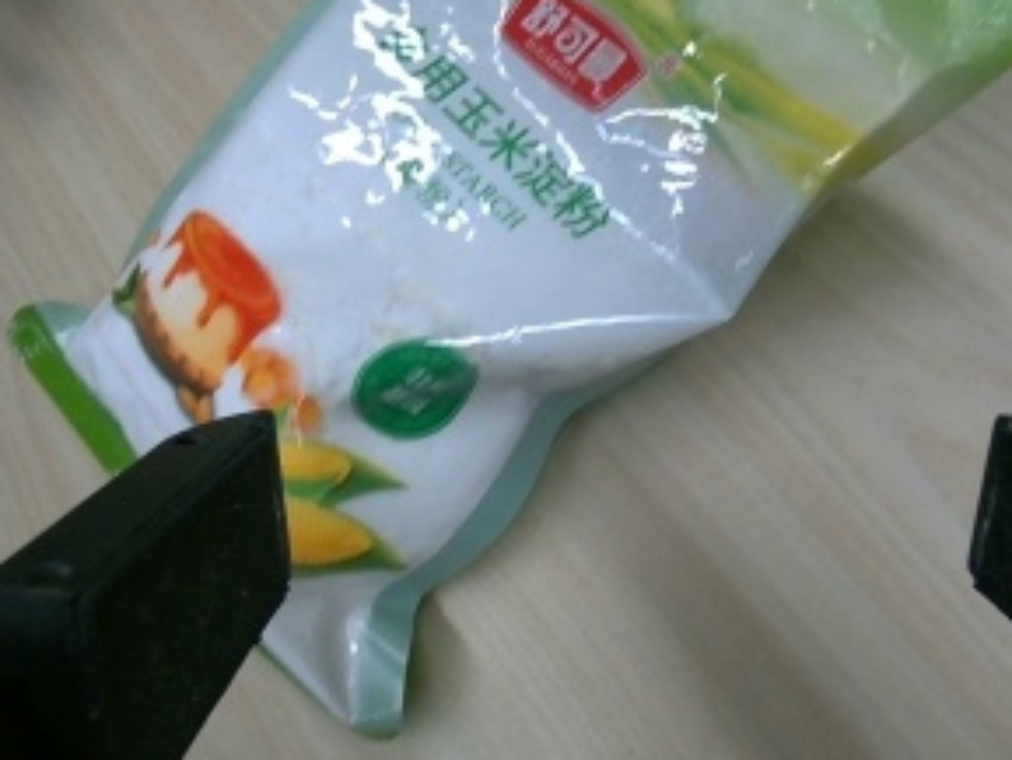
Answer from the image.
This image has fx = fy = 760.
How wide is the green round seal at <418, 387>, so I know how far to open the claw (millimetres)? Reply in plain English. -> The real-world width of the green round seal at <418, 387> is close to 23 mm.
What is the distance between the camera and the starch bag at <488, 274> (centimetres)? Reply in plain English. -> The distance from the camera to the starch bag at <488, 274> is 15.9 cm.
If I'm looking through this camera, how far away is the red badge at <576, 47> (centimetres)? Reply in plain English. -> The distance between the lens and the red badge at <576, 47> is 16.5 cm.
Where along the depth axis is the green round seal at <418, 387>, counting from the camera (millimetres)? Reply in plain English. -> The estimated depth of the green round seal at <418, 387> from the camera is 157 mm.
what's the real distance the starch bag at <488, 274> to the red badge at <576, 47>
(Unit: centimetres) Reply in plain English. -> The straight-line distance between the starch bag at <488, 274> and the red badge at <576, 47> is 5.4 cm.
